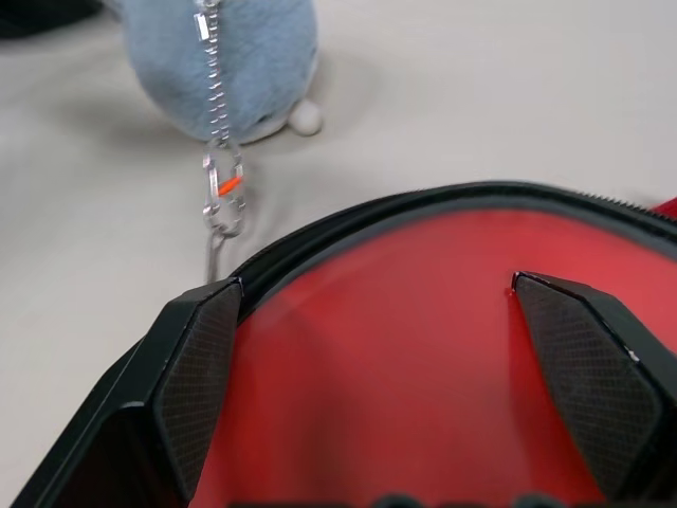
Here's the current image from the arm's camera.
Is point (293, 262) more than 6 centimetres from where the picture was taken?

Yep.

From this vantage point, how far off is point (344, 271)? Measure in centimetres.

Roughly 11.2 centimetres.

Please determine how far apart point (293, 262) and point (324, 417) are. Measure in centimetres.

Roughly 4.0 centimetres.

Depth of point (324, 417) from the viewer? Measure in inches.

Roughly 3.5 inches.

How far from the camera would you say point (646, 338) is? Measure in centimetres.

Roughly 6.7 centimetres.

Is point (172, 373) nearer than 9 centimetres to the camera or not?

Yep.

